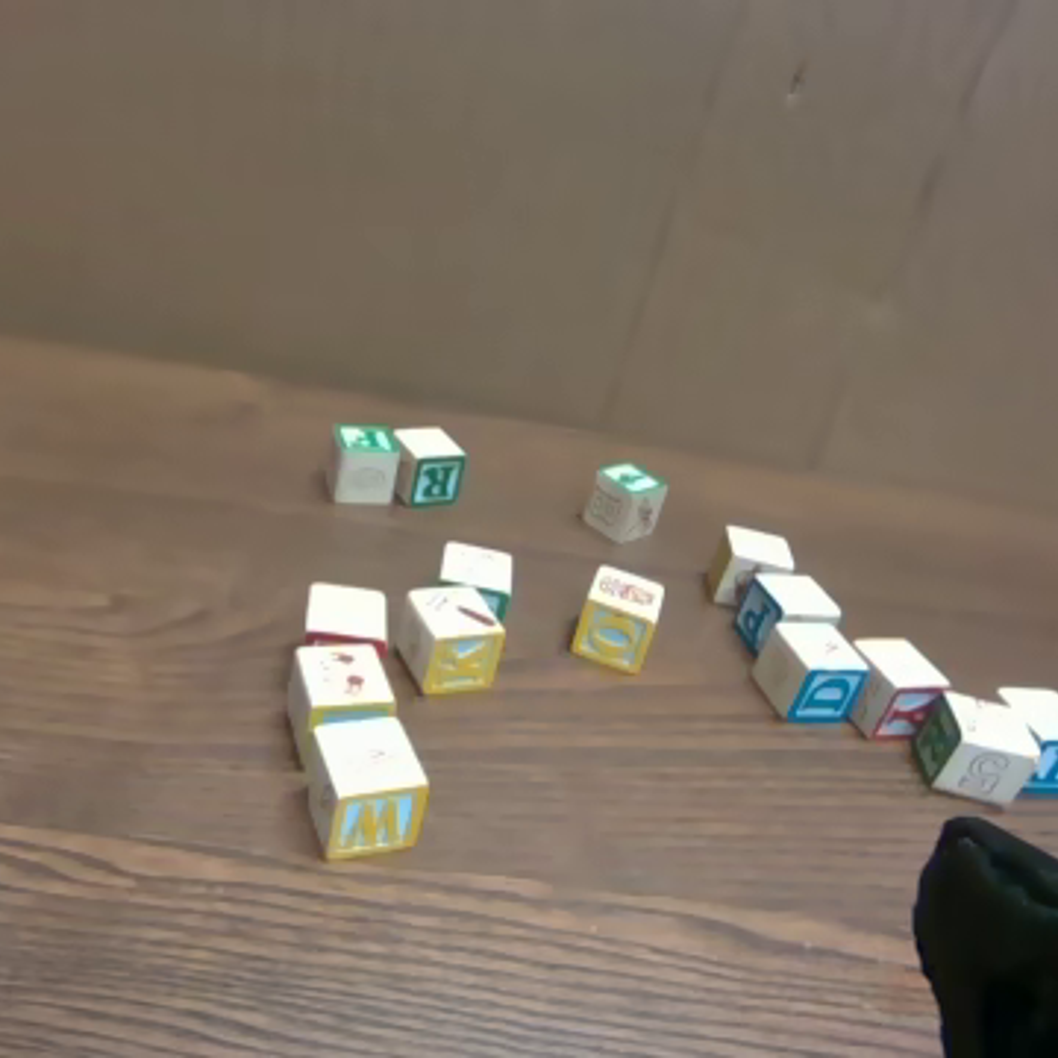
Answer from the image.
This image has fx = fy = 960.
Quick check: width of the pale wooden cube at (368,789)? 0.04m
